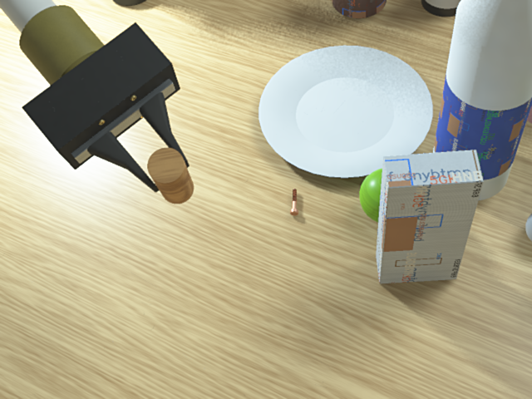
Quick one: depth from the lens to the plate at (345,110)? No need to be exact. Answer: around 894 millimetres
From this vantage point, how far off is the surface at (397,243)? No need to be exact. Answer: around 692 millimetres
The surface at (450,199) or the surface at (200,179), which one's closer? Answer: the surface at (450,199)
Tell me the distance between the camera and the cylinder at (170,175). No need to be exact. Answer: around 575 millimetres
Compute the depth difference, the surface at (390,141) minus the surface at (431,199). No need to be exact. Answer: around 225 millimetres
